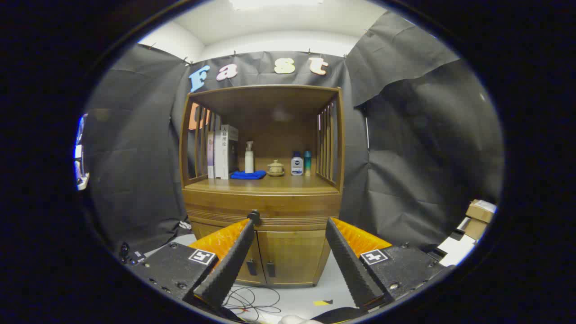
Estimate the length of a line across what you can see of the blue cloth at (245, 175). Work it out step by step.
Real span ≈ 15.6 cm
Opposite edges: (231, 175), (265, 175)
Span in pixels = 265 - 231 = 34 px
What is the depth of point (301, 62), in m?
1.052
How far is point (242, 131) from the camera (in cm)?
74.9
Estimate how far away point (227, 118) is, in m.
0.736
